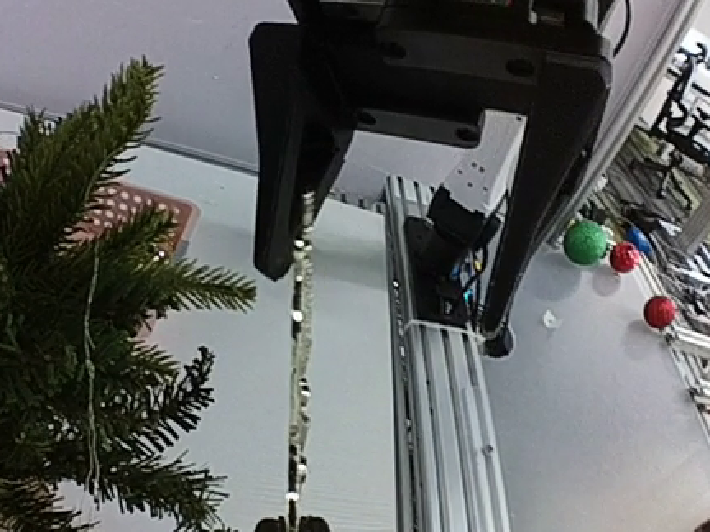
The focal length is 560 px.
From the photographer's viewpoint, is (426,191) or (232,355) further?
(426,191)

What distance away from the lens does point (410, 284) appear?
28.50 inches

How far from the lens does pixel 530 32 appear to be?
145 mm

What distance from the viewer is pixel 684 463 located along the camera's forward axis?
0.665m

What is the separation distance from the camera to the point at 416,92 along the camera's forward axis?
0.195 meters

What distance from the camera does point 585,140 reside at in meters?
0.141

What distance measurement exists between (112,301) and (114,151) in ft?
0.189

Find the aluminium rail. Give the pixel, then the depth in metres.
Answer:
(442, 493), 0.514 metres

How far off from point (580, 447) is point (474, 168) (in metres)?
0.358

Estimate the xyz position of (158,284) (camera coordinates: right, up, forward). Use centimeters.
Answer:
(-7.9, -0.8, 21.7)

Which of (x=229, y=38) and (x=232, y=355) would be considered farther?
(x=229, y=38)

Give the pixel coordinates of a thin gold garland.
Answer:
(299, 362)

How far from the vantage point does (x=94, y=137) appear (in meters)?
0.188

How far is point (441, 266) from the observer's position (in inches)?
28.86

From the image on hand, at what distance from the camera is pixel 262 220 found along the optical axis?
17.2 centimetres

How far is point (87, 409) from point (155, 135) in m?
0.723

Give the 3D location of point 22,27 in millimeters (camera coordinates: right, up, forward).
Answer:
(-481, 353, 665)

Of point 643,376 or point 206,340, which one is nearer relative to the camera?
point 206,340

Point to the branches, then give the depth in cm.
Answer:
(97, 161), 18.6 cm

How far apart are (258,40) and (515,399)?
57.6 centimetres
